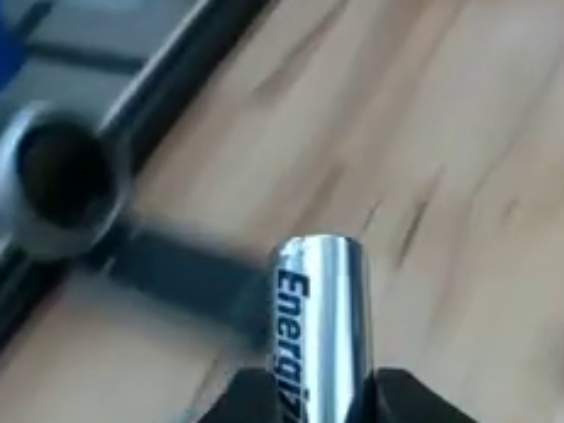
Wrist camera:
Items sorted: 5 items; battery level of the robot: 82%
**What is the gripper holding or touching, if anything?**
A silver Energizer battery

**What is the depth value of the point at <115, 319>? Tell me briefly.**
The depth is 0.346 metres.

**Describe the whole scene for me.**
A shiny silver battery with dark Energizer lettering stands upright in the view at the dark tips of a gripper. Behind it is a light wood-grain surface, out of focus. On the left there is a blurry round metallic object with a dark opening, next to a dark bar or edge.

**Guess how far the battery seen at <313, 394> is from the lens. Tell me briefly.**
Approximately 0.092 metres.

**What's the z-distance of the point at <545, 101> from the camera? Tell me briefly.**
Roughly 0.389 metres from the viewpoint.

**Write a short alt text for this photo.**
A silver Energizer battery is seen close up above a blurry wooden surface.

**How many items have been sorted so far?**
So far, 5 items have been sorted.

**whats closer to the camera the point at <96, 69> or the point at <203, 213>
Tell me briefly.**
That would be the point at <203, 213>.

